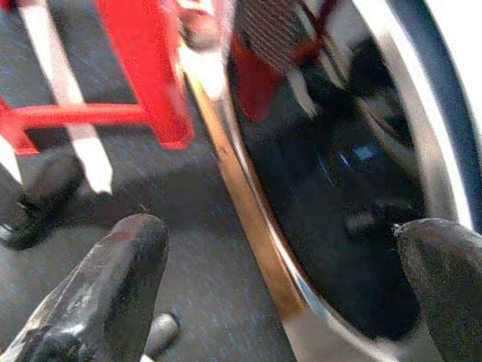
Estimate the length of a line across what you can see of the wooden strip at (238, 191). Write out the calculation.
True size ≈ 53.4 cm
Endpoints: (185, 70), (293, 314)
Size in the image = √((293 − 185)² + (314 − 70)²) = 267 px
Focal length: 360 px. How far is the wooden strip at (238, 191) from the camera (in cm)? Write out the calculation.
Depth = focal length × true size / size in the image = 360 × 53.4 / 267 = 72.0 cm
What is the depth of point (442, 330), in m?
0.084
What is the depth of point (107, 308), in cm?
6.1
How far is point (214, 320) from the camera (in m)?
0.666
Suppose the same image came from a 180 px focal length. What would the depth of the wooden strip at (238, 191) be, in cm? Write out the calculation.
Depth = focal length × true size / size in the image = 180 × 53.4 / 267 = 36.0 cm
